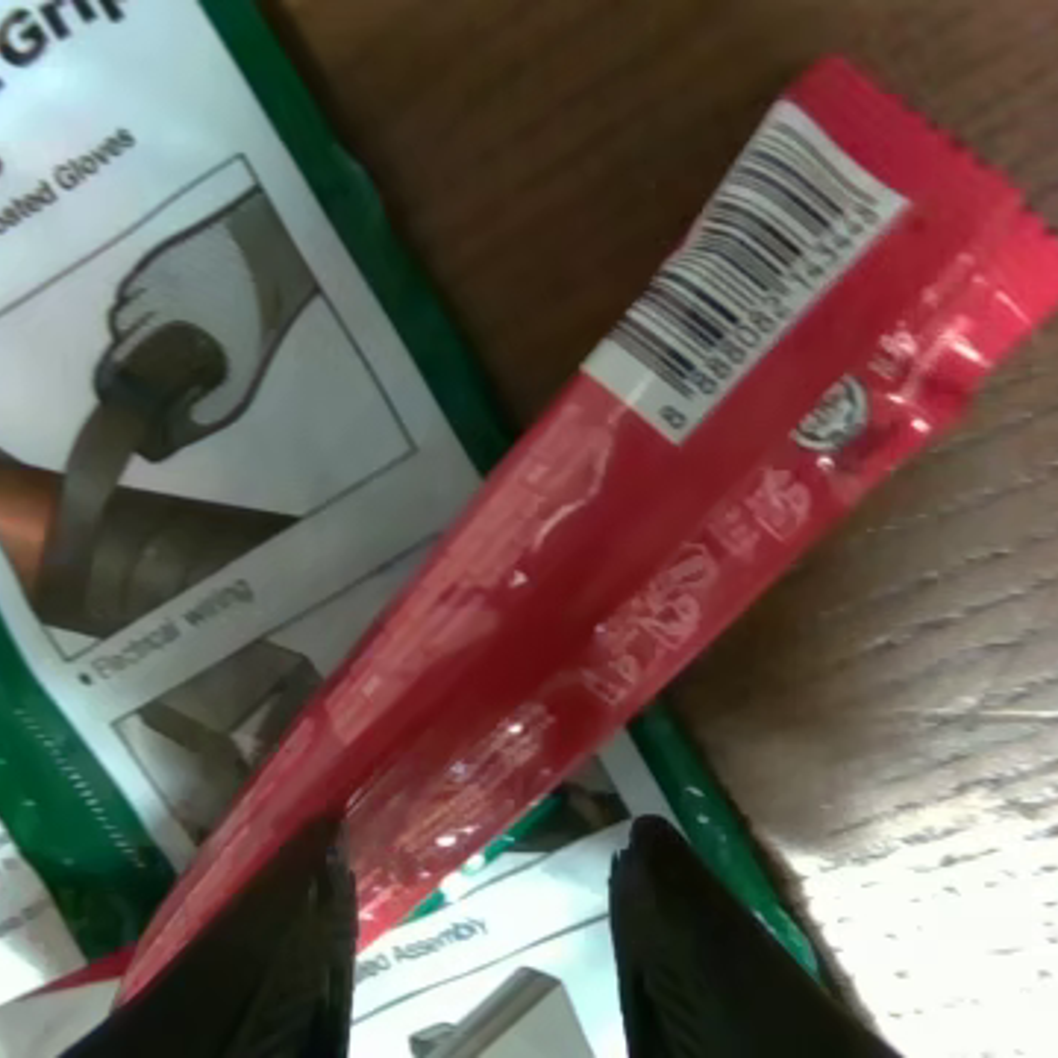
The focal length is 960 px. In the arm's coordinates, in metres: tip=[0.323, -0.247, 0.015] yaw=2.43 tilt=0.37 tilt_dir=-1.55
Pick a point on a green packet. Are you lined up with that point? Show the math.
Green packet: pixel (13, 427)
Going straight down, the gripper lands at: (479, 835)
Offset right in the image ≈ -0.059 m
Offset up in the image ≈ 0.041 m
Image right, in the arm's axes = (cos(yaw), sin(yaw)) = (cos(2.43), sin(2.43)) = (-0.757, 0.653)
Image up, in the arm's axes = (-sin(yaw), cos(yaw)) = (-0.653, -0.757)
Move = offset right × image right + offset up × image up = -0.059 × (-0.757, 0.653) + 0.041 × (-0.653, -0.757) = (0.018, -0.070) m
Target = tip + move = (0.323, -0.247) + (0.018, -0.070) = (0.341, -0.317) m
Length of the move = √(0.018² + (-0.070)²) = 0.072 m
Lined up (within 0.02 m)? 0.072 ≥ 0.02, so no
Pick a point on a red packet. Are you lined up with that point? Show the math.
Red packet: pixel (862, 277)
Going straight down, the gripper lands at: (479, 835)
Offset right in the image ≈ 0.033 m
Offset up in the image ≈ 0.056 m
Image right, in the arm's axes = (cos(yaw), sin(yaw)) = (cos(2.43), sin(2.43)) = (-0.757, 0.653)
Image up, in the arm's axes = (-sin(yaw), cos(yaw)) = (-0.653, -0.757)
Move = offset right × image right + offset up × image up = 0.033 × (-0.757, 0.653) + 0.056 × (-0.653, -0.757) = (-0.062, -0.021) m
Target = tip + move = (0.323, -0.247) + (-0.062, -0.021) = (0.261, -0.268) m
Length of the move = √((-0.062)² + (-0.021)²) = 0.065 m
Lined up (within 0.02 m)? 0.065 ≥ 0.02, so no
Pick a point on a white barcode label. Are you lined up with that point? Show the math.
White barcode label: pixel (797, 218)
Going straight down, the gripper lands at: (479, 835)
Offset right in the image ≈ 0.027 m
Offset up in the image ≈ 0.062 m
Image right, in the arm's axes = (cos(yaw), sin(yaw)) = (cos(2.43), sin(2.43)) = (-0.757, 0.653)
Image up, in the arm's axes = (-sin(yaw), cos(yaw)) = (-0.653, -0.757)
Move = offset right × image right + offset up × image up = 0.027 × (-0.757, 0.653) + 0.062 × (-0.653, -0.757) = (-0.061, -0.029) m
Target = tip + move = (0.323, -0.247) + (-0.061, -0.029) = (0.262, -0.276) m
Length of the move = √((-0.061)² + (-0.029)²) = 0.068 m
Lined up (within 0.02 m)? 0.068 ≥ 0.02, so no
